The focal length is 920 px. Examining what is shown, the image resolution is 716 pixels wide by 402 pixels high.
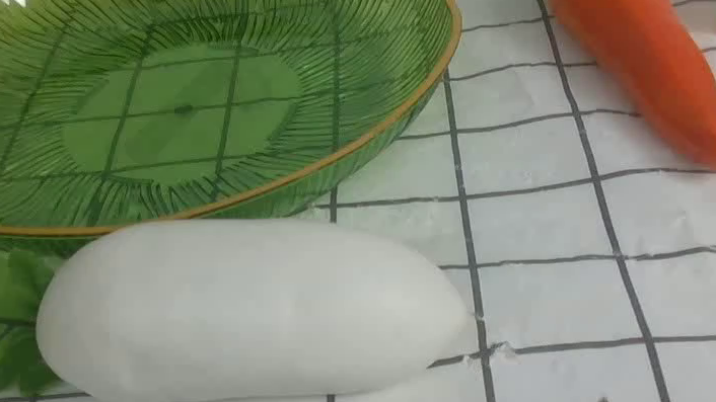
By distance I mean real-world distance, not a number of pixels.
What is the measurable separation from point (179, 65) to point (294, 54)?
0.182 ft

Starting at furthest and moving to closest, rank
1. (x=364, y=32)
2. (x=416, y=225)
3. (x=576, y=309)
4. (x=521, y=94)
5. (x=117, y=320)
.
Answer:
1. (x=364, y=32)
2. (x=521, y=94)
3. (x=416, y=225)
4. (x=576, y=309)
5. (x=117, y=320)

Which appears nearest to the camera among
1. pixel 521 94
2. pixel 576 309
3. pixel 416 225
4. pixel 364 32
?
pixel 576 309

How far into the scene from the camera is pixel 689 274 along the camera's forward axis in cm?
29.4

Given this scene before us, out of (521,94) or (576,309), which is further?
(521,94)

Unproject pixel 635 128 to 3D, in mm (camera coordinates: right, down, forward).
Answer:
(105, -28, 355)

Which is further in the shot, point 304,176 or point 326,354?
point 304,176

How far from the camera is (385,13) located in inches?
16.93

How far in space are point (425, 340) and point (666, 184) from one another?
0.393ft

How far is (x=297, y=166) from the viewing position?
1.203ft

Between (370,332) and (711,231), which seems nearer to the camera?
(370,332)

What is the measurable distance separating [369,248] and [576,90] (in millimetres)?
153

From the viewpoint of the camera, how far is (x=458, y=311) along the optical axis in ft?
0.893

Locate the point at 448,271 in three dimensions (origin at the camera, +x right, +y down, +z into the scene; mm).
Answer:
(31, 24, 310)

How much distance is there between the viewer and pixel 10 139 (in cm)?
40.8

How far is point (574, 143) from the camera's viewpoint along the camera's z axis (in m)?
0.353

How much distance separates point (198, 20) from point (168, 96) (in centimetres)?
6.3

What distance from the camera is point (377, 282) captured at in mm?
259

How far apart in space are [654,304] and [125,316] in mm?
161

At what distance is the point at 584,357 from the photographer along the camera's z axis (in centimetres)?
27.4

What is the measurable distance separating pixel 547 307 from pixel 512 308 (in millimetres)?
11

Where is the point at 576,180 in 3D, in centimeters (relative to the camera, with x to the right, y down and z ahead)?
(7.9, -0.7, 33.7)

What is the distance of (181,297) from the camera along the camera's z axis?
25.4 cm
